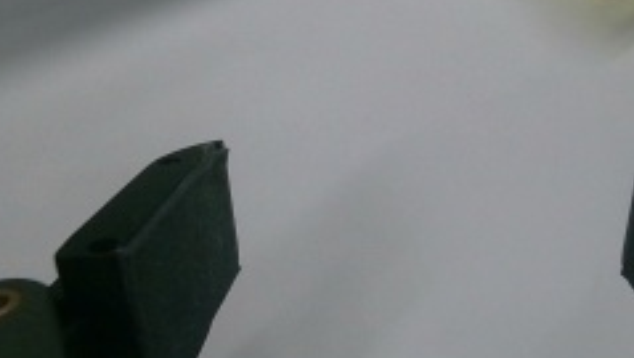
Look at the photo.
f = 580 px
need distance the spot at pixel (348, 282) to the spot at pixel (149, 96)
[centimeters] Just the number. 8.3
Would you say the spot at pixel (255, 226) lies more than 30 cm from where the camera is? no
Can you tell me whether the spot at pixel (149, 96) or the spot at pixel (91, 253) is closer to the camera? spot at pixel (91, 253)
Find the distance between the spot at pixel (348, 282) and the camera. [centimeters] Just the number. 16.2
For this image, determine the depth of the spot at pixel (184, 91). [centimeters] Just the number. 18.7
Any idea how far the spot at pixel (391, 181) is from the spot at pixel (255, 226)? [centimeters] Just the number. 4.6
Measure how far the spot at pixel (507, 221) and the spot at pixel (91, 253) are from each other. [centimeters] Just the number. 14.2
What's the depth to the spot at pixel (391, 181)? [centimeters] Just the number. 18.3
